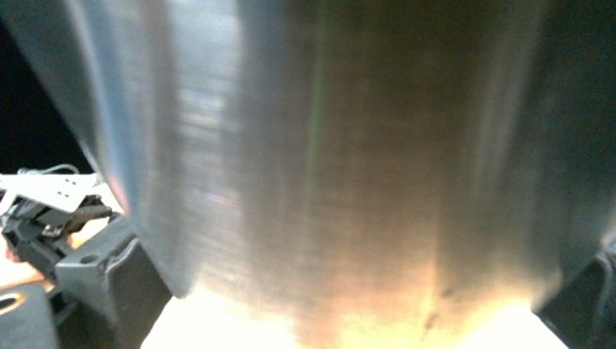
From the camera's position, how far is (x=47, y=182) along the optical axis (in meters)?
0.34

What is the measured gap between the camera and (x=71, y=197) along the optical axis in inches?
14.27

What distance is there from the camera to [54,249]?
1.109 feet

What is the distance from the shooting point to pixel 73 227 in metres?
0.37

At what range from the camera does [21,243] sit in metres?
0.33

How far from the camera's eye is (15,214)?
324 mm

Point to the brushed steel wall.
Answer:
(327, 160)

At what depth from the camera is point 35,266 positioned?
1.086 ft

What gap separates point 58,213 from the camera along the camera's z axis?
1.154 ft
